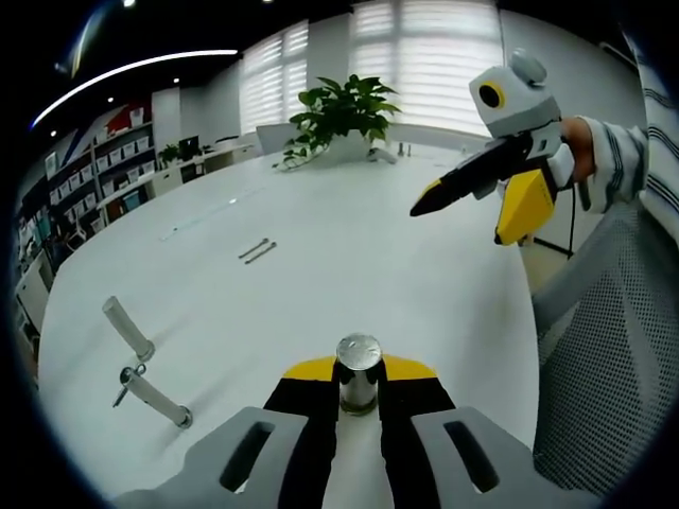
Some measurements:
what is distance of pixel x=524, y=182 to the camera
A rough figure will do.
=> 0.09 metres
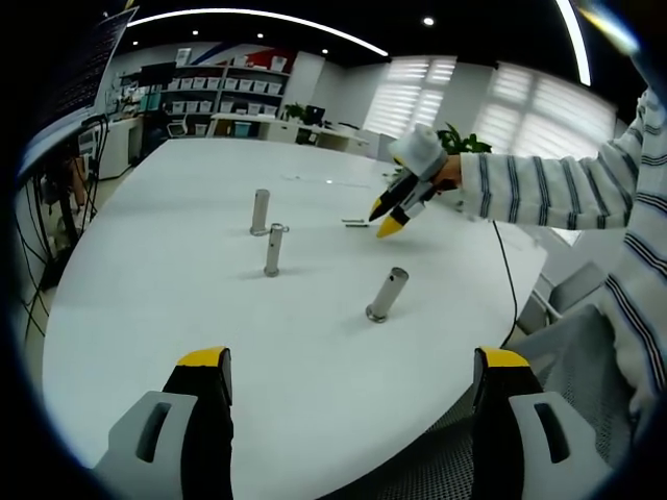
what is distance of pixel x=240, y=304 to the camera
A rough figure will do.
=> 0.20 metres
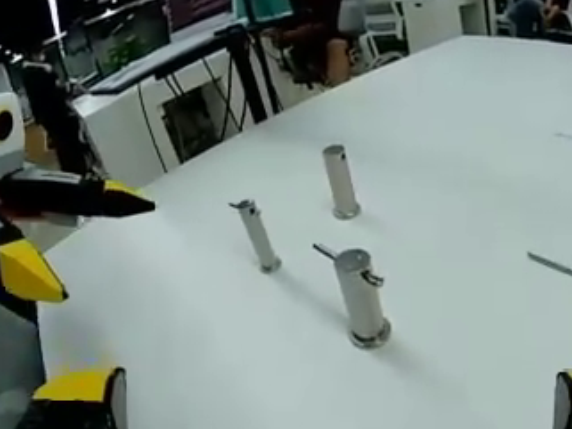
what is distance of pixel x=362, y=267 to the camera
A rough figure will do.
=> 0.19 metres
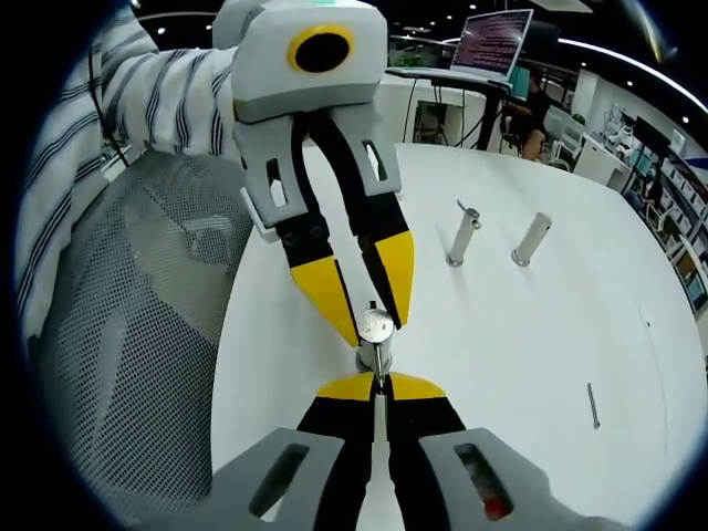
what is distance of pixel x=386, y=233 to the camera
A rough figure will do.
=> 0.11 metres
